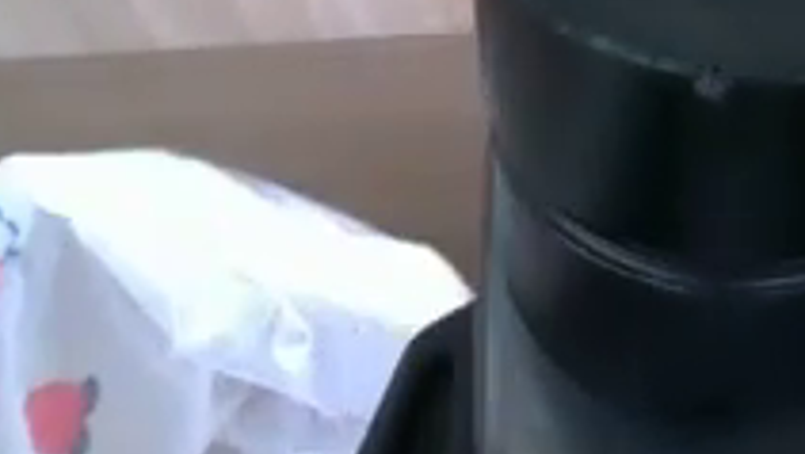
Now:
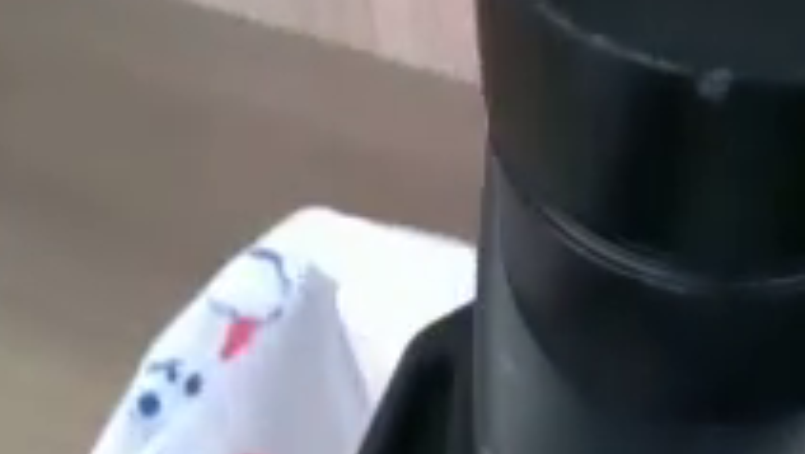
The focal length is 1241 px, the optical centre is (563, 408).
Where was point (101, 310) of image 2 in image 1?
out of view
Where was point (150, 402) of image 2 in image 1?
out of view
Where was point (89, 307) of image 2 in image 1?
out of view
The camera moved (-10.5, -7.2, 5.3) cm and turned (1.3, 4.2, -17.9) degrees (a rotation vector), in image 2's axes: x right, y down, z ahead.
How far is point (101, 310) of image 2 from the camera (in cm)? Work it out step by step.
In image 1: out of view, so can't triangulate
Estimated depth ≈ 47.7 cm
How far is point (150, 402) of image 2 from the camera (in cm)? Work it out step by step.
In image 1: out of view, so can't triangulate
Estimated depth ≈ 29.5 cm
